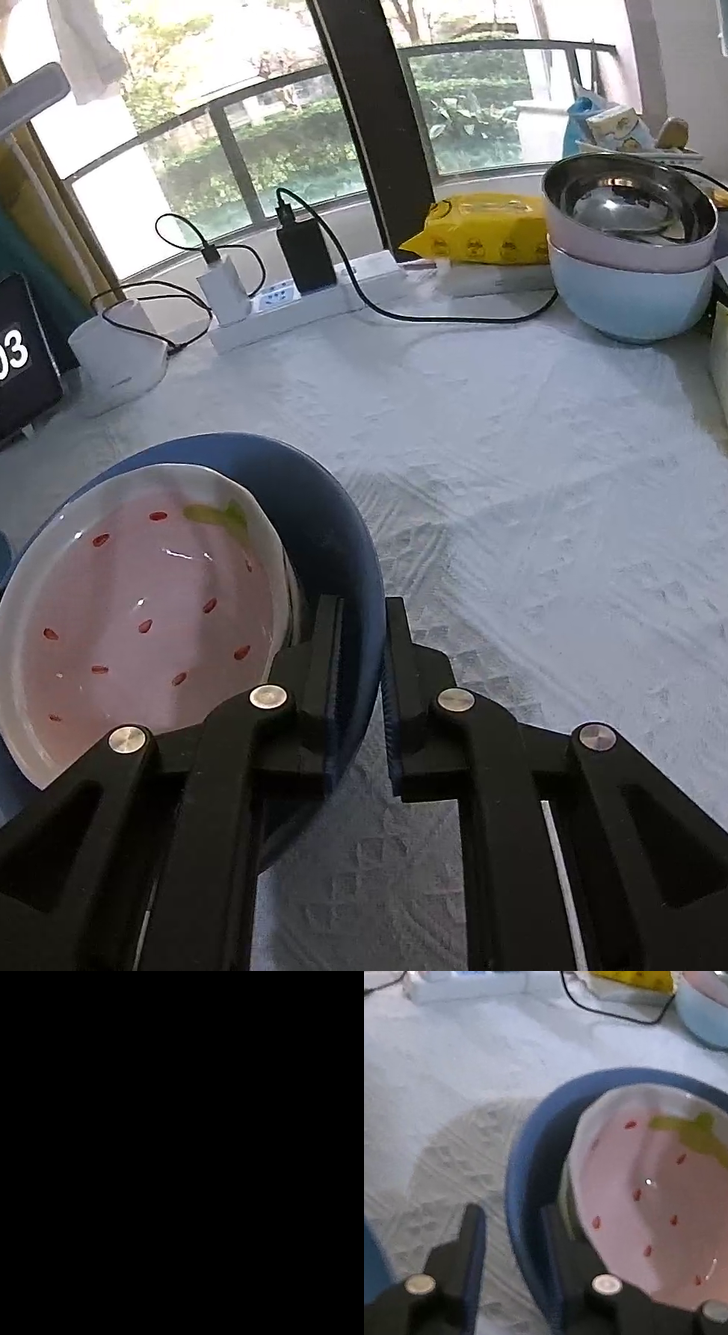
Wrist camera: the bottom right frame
Depth-wise, which is further back, pixel (634, 1275) or pixel (398, 1035)? Answer: Pixel (398, 1035).
the depth at pixel (708, 1213)? Answer: About 17.8 centimeters.
Is the distance from the camera to pixel (455, 1255) smaller than the distance from the camera to pixel (379, 1205)? Answer: Yes.
please estimate depth for pixel (615, 1083) Answer: About 18.3 centimeters.
9 centimeters: is pixel (417, 1218) farther than that from the camera? Answer: Yes.
how far between pixel (634, 1275) and pixel (398, 1035) Answer: About 28.0 centimeters.
